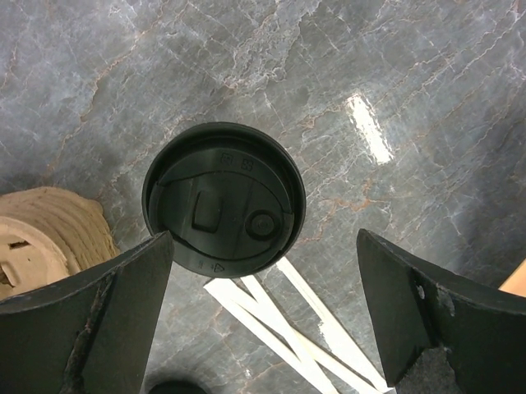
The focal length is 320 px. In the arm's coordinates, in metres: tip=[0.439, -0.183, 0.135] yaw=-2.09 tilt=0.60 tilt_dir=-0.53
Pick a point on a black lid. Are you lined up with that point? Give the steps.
Black lid: pixel (223, 189)
Going straight down, the gripper lands at: (264, 224)
Gap right in the picture ≈ -0.020 m
Gap up in the picture ≈ 0.019 m
Picture right, in the arm's axes = (cos(yaw), sin(yaw)) = (cos(-2.09), sin(-2.09)) = (-0.496, -0.868)
Picture up, in the arm's axes = (-sin(yaw), cos(yaw)) = (0.868, -0.496)
Move = gap right * picture right + gap up * picture up = -0.020 * (-0.496, -0.868) + 0.019 * (0.868, -0.496) = (0.026, 0.008) m
Target = tip + move = (0.439, -0.183) + (0.026, 0.008) = (0.465, -0.175) m
Distance to move = sqrt(0.026^2 + 0.008^2) = 0.027 m
Lined up (within 0.02 m)? 0.027 >= 0.02, so no
